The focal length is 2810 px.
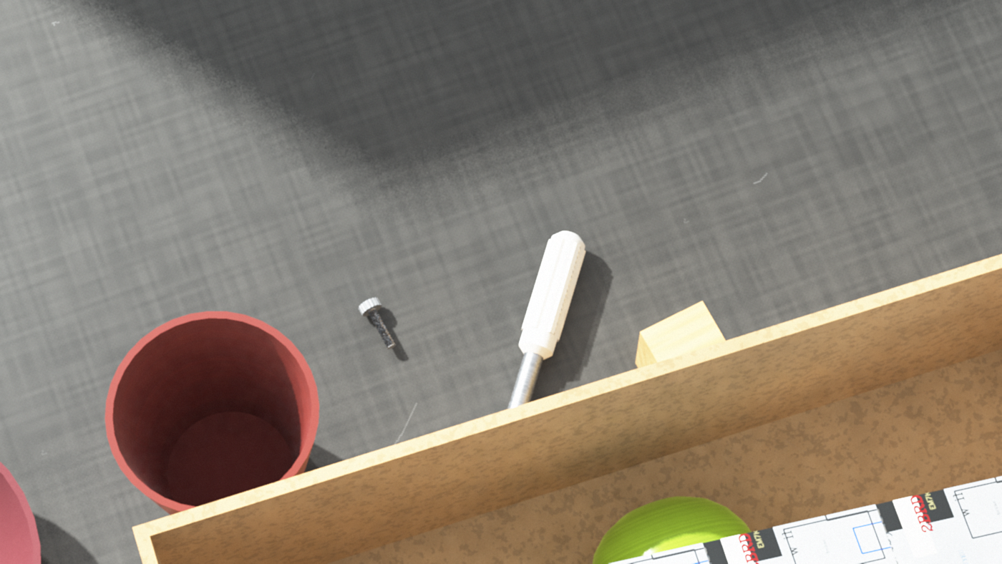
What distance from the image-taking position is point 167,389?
1.163 meters

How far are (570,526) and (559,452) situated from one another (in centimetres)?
5.8

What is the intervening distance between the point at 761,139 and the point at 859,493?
16.8 centimetres

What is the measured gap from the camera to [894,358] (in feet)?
3.853

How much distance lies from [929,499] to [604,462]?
14.5cm

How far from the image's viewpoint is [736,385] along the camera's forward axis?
1.134 m

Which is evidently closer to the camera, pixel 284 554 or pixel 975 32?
pixel 284 554

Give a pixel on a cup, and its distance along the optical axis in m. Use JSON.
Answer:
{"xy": [211, 410], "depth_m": 1.199}

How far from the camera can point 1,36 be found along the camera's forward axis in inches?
49.96

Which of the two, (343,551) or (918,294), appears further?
(343,551)

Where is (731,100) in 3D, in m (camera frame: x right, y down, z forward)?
(0.103, -0.081, 1.259)

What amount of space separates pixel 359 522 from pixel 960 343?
0.265 metres

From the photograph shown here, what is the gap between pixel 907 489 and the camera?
3.914ft

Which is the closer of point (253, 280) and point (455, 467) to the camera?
point (455, 467)

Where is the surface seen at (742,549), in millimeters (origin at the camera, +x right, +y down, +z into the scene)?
(93, 103, 1086)

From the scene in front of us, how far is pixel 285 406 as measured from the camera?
1.172m

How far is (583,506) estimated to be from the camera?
1.190 m

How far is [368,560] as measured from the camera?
1.181m
